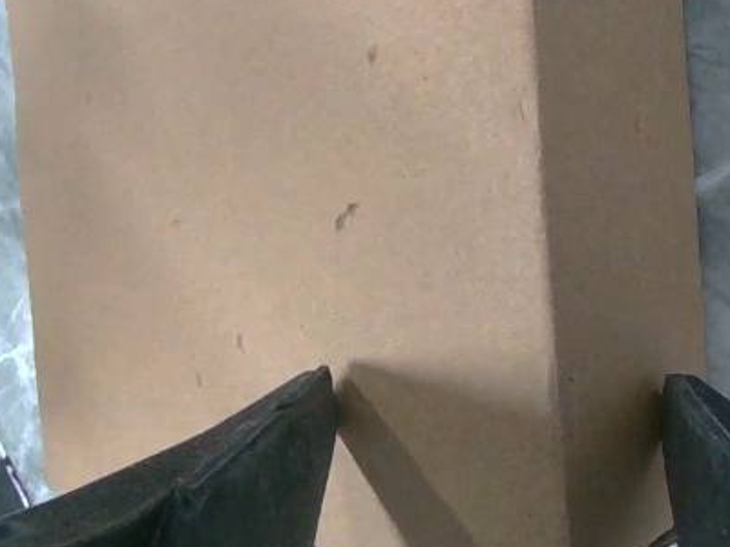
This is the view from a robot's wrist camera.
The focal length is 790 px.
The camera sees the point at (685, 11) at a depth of 0.162 m.
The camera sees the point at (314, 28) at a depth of 0.154 m.
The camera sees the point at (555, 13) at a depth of 0.124 m.
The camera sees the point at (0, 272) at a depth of 0.429 m.
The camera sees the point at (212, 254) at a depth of 0.181 m.
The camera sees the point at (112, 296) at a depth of 0.213 m.
